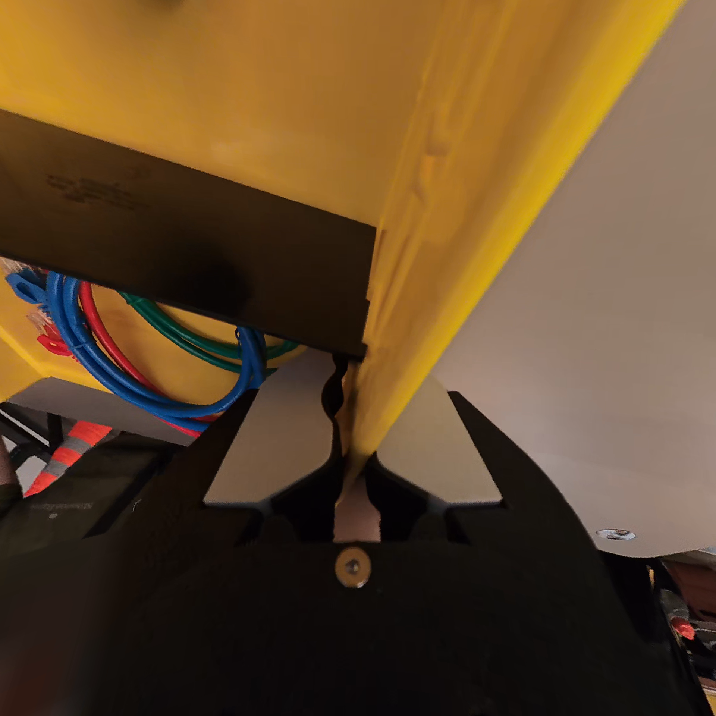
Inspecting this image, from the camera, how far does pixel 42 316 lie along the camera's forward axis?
0.682 ft

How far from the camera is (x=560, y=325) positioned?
0.516ft

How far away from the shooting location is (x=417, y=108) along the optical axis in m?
0.102

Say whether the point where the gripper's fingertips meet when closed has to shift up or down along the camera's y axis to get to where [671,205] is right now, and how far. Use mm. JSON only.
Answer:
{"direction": "up", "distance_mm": 49}

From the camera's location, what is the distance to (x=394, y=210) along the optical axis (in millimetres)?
108

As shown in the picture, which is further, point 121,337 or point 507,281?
point 121,337

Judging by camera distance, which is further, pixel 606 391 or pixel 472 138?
pixel 606 391

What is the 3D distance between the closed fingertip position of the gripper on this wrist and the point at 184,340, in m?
0.117

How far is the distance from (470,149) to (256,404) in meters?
0.080

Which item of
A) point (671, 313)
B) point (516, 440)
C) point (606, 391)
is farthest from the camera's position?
point (516, 440)

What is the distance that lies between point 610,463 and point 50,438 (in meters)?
2.419

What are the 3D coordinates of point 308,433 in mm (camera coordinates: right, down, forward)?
(-13, 20, 80)

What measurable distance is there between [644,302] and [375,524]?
23.4 cm

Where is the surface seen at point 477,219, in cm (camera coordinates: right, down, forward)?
(1.7, -2.0, 4.3)

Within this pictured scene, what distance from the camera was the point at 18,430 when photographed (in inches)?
61.50

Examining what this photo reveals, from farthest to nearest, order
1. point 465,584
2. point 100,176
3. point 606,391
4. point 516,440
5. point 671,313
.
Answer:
point 516,440
point 606,391
point 671,313
point 100,176
point 465,584

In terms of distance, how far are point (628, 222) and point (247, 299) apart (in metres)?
0.146

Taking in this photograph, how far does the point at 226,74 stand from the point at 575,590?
0.577 ft

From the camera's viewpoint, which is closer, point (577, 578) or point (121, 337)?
point (577, 578)

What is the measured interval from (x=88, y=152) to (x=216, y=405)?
13.5 centimetres

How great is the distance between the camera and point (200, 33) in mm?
103

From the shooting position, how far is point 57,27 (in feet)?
0.357

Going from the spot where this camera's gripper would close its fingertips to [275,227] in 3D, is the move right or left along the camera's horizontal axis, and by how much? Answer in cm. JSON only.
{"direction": "left", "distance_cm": 3.2}

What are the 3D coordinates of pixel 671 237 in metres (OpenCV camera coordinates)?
(0.123, -0.047, 0.118)

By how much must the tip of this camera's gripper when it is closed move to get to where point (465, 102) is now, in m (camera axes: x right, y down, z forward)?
(0.022, -0.042, -0.088)

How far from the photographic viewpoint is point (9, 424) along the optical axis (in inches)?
61.10

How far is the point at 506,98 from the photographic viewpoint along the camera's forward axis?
0.041 meters
